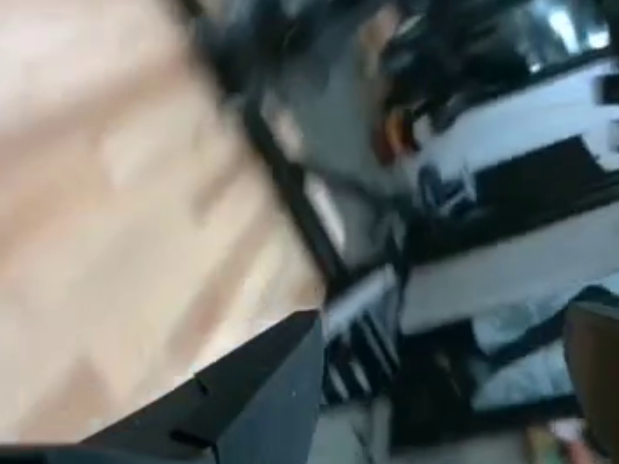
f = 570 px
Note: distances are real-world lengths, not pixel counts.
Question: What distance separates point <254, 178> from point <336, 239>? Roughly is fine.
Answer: 175 millimetres

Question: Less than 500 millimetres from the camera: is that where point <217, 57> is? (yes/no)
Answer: no

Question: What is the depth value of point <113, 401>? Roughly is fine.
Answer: 466 millimetres

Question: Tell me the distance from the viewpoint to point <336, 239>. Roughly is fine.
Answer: 925 millimetres

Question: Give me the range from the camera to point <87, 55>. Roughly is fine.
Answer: 587 millimetres

